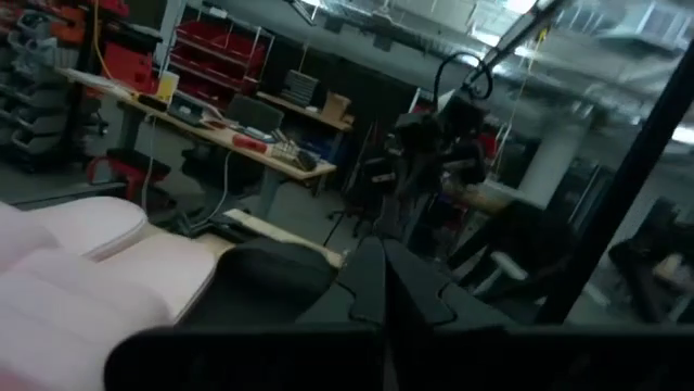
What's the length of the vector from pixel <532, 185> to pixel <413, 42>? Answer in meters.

around 2.40 m

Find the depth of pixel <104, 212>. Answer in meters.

around 0.35 m

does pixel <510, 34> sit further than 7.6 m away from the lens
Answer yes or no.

no

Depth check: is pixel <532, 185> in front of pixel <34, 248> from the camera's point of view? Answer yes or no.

no

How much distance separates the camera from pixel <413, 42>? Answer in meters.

around 4.50 m

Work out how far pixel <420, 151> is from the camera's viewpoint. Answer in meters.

around 0.53 m

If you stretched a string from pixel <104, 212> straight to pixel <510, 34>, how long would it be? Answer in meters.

around 3.92 m

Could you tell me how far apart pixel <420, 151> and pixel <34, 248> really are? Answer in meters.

around 0.45 m

